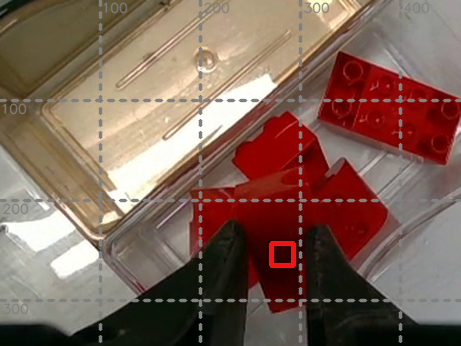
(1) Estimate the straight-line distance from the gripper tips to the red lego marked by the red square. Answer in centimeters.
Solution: 0.6 centimetres
